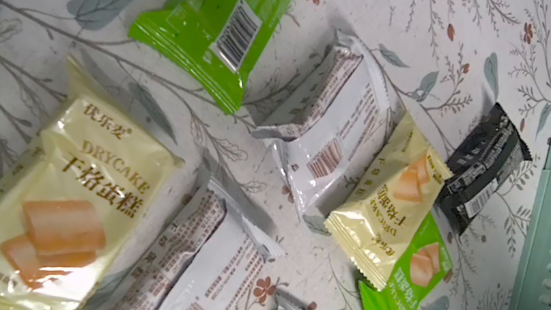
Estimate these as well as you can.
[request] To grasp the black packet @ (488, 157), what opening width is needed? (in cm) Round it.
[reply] 4 cm
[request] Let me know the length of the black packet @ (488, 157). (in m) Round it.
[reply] 0.07 m
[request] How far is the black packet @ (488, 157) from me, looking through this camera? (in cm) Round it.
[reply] 30 cm
